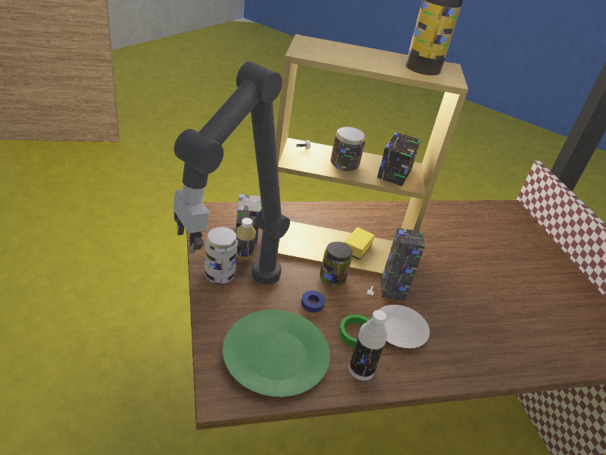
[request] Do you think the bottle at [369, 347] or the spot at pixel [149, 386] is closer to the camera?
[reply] the bottle at [369, 347]
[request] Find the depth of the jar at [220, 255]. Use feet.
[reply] 4.5 ft
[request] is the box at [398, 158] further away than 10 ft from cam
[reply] no
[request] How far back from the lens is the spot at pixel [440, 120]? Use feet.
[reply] 4.5 ft
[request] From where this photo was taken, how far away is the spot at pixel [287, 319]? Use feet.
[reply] 4.4 ft
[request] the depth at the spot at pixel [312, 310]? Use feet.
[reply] 4.6 ft
